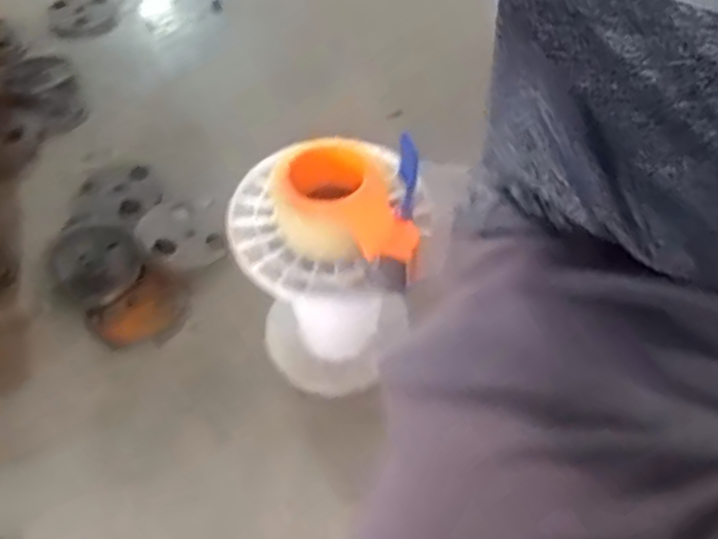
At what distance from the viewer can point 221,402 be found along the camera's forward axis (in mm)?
795

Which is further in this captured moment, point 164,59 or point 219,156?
point 164,59

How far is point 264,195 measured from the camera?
671 millimetres

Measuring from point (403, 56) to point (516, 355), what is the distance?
92.6 cm

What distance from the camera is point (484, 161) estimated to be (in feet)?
1.525

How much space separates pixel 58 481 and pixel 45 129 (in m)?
0.522

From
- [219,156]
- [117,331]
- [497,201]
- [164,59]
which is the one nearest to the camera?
[497,201]

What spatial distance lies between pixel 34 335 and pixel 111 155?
286 millimetres

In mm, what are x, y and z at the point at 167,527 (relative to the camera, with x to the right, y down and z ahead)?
(-195, 264, 719)

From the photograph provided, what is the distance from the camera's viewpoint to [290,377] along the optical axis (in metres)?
0.803

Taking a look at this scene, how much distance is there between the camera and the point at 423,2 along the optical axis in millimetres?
1178

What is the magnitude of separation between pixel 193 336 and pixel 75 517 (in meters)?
0.224

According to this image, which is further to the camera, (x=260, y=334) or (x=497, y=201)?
(x=260, y=334)

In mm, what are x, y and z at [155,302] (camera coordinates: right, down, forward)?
(-244, 40, 844)

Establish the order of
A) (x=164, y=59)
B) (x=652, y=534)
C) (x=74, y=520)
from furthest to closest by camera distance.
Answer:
(x=164, y=59) → (x=74, y=520) → (x=652, y=534)

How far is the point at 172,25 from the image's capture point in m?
1.188

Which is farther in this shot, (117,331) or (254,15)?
(254,15)

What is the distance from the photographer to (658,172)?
25.7cm

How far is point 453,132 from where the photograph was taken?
979mm

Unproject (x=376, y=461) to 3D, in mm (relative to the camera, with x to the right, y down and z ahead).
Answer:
(19, 206, 738)

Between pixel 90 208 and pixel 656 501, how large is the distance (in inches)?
32.25

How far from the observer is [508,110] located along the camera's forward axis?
0.364 m

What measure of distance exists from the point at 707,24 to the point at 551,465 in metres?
0.164
